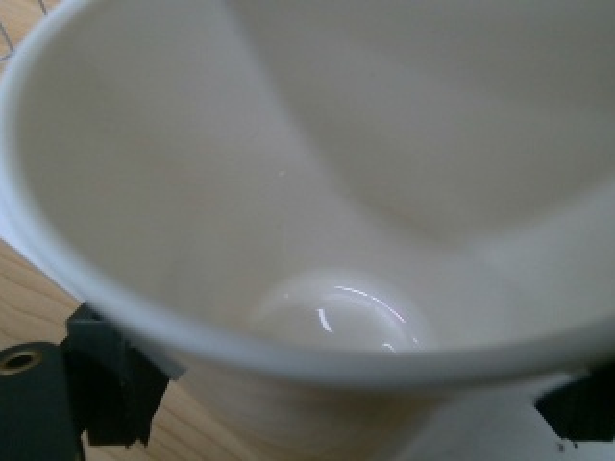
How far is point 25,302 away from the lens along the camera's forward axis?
0.16 meters

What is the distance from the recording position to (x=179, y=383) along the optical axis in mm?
140

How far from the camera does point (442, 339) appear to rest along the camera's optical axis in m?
0.13

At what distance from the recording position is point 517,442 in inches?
4.21

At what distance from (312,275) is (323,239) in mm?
15

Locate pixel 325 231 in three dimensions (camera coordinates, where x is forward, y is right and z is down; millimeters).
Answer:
(151, 6, 0)

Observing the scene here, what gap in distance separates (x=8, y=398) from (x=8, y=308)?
132mm

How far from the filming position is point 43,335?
0.499ft

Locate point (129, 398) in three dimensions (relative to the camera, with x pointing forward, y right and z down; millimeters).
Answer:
(67, -29, 27)

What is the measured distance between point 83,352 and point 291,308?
8.6cm

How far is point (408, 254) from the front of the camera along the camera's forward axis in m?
0.15

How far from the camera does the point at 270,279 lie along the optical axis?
0.495 ft

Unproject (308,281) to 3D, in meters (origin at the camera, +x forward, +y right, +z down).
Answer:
(0.154, 0.000, 0.019)

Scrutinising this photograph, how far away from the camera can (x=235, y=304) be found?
0.14 m

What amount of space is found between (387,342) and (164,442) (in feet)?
0.26

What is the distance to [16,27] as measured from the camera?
30.6 centimetres
